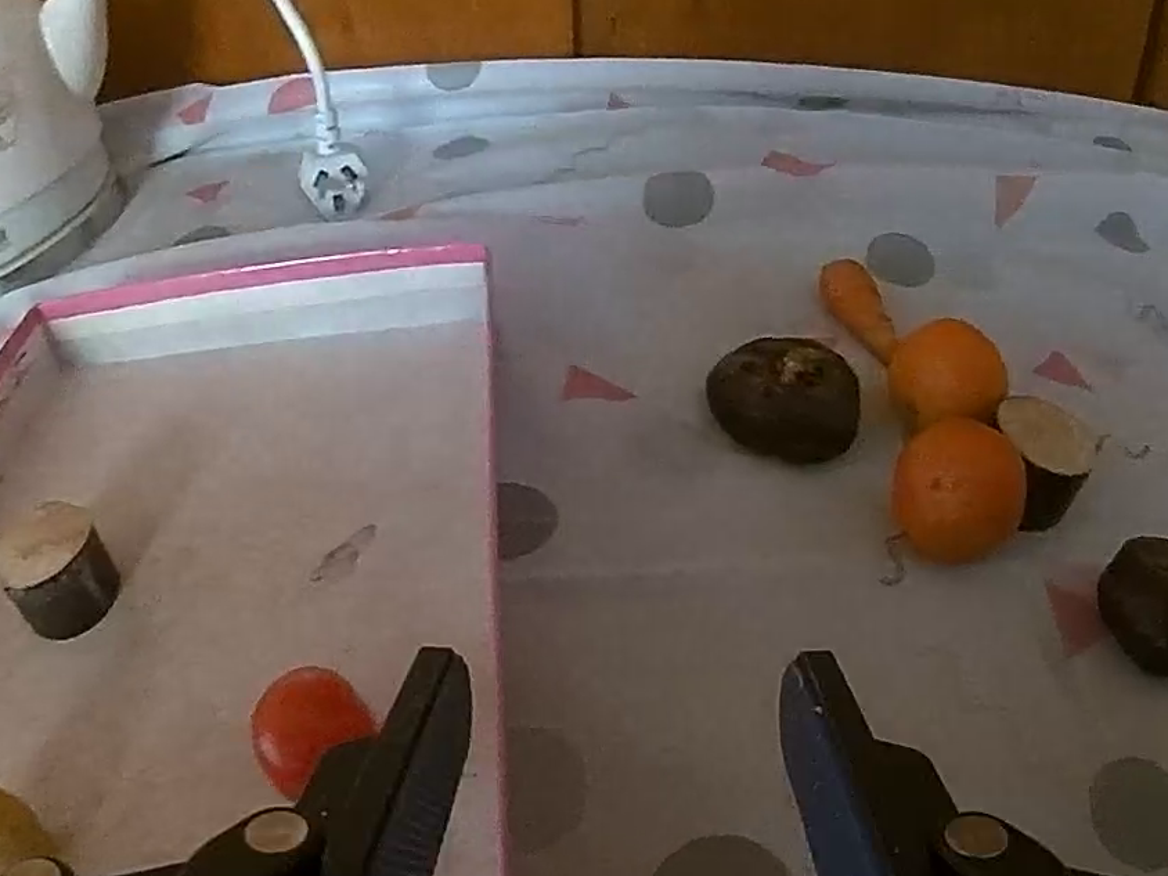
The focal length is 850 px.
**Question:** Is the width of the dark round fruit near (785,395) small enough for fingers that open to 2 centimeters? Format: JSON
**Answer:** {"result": false}

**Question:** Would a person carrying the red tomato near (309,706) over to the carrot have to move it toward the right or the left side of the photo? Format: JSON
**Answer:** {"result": "right"}

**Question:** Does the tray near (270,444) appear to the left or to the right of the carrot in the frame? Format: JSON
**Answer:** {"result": "left"}

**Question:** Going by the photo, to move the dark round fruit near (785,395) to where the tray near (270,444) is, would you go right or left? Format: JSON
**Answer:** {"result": "left"}

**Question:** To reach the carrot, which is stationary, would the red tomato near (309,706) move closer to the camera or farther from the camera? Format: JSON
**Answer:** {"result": "farther"}

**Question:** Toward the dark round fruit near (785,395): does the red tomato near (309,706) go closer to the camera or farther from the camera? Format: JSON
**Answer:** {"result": "farther"}

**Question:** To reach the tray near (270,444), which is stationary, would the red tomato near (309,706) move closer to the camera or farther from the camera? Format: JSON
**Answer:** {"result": "farther"}

